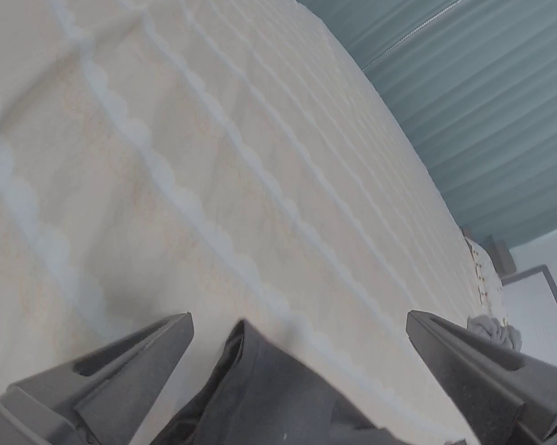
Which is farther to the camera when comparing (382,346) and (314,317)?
(382,346)

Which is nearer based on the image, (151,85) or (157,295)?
(157,295)

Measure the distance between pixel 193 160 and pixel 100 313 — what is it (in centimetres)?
10.9

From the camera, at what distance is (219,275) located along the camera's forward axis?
0.459ft

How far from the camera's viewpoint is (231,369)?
11.6cm

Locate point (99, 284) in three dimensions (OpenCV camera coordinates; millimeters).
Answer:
(-85, 30, 95)

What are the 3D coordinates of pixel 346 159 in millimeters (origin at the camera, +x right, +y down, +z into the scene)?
(101, -94, 330)

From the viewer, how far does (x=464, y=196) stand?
1.308 meters

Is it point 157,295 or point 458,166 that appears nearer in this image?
point 157,295

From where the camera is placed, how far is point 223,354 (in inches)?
4.79

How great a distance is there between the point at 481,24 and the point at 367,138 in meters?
1.311

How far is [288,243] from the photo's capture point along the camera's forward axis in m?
0.189

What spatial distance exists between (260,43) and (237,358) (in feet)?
1.287

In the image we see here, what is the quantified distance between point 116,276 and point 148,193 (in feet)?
0.164

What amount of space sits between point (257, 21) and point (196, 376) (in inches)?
19.39

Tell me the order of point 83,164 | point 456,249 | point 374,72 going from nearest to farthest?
point 83,164, point 456,249, point 374,72

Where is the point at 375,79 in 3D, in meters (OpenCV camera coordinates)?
(0.580, -0.866, 1.189)

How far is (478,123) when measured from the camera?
1.031 meters

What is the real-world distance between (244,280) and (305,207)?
100 millimetres

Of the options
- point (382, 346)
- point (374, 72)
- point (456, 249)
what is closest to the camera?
point (382, 346)

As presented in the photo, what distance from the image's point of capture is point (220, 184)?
0.540 feet

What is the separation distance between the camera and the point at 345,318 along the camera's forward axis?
200 mm

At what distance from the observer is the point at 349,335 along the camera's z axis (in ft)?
0.639
